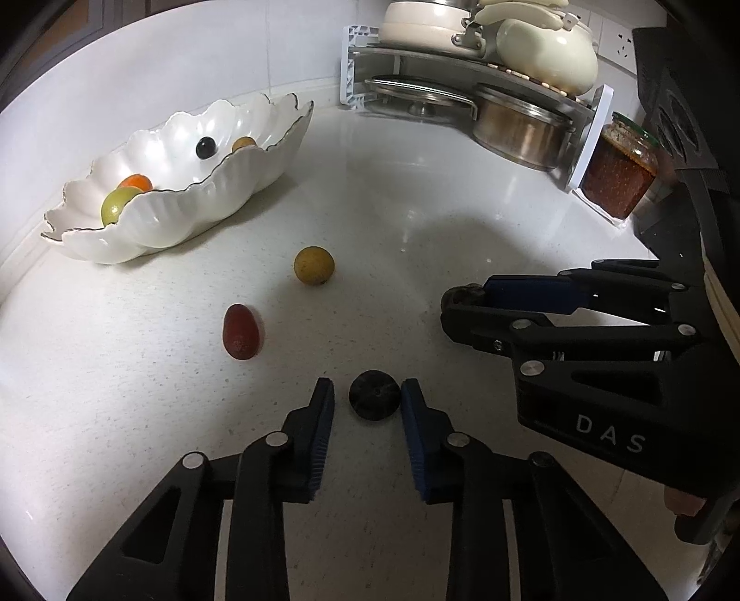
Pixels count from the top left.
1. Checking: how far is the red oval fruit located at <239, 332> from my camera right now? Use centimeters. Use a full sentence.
From the lens, the red oval fruit located at <239, 332> is about 13.1 cm away.
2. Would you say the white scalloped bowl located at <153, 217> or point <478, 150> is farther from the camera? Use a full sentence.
Out of the white scalloped bowl located at <153, 217> and point <478, 150>, the one further from the camera is point <478, 150>.
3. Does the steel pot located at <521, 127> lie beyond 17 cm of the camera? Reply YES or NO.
YES
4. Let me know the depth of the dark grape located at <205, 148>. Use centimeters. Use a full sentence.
The dark grape located at <205, 148> is at a depth of 25.8 cm.
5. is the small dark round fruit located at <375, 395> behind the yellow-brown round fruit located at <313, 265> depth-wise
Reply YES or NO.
NO
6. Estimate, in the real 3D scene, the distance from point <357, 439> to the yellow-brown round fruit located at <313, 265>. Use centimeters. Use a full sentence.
The yellow-brown round fruit located at <313, 265> lies at a distance from point <357, 439> of about 9.5 cm.
